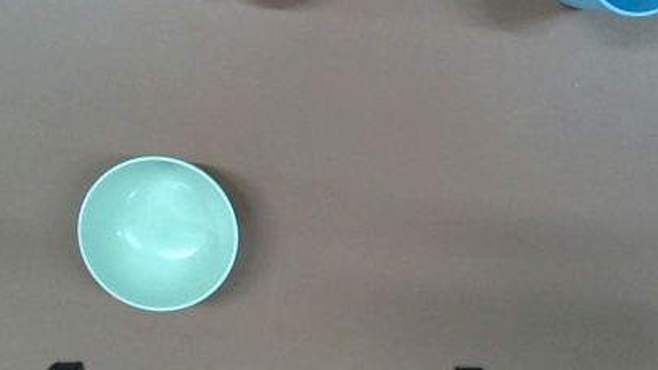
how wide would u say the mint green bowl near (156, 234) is My estimate is 5.3 inches.
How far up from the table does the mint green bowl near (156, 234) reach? It's 1.6 inches tall.
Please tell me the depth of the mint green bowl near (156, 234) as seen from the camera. Estimated at 22.6 inches.
